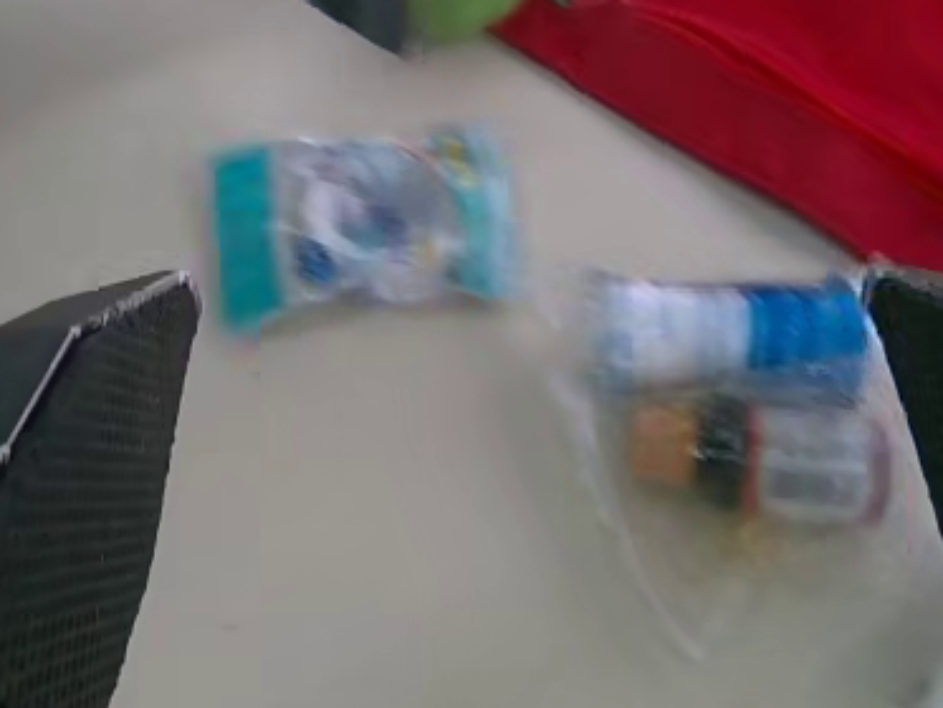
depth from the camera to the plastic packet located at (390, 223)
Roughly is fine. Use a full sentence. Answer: Measured from the camera, the plastic packet located at (390, 223) is 32 cm away.
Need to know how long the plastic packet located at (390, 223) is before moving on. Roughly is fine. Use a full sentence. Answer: At full length, the plastic packet located at (390, 223) measures close to 9 cm.
